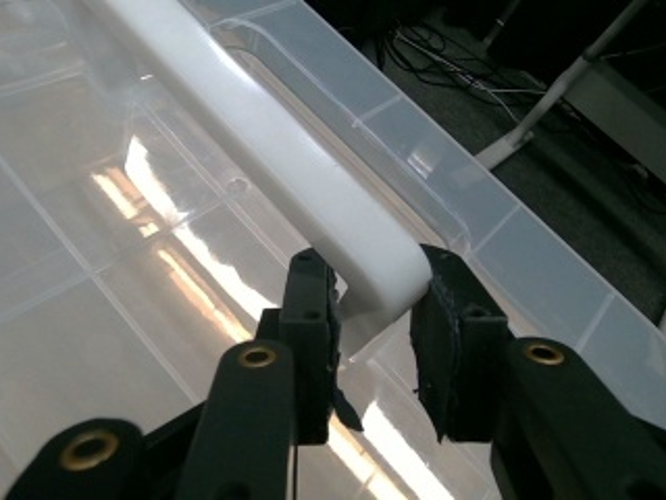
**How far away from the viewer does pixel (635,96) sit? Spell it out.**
One hundred thirty-one centimetres

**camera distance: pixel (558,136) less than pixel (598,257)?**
Nope

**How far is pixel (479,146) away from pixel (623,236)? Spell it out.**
Fifty-nine centimetres

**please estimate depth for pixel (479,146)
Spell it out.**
One hundred fifty-six centimetres

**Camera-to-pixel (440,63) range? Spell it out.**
One hundred seventy-three centimetres

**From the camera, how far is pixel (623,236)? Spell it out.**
One hundred fifty-six centimetres

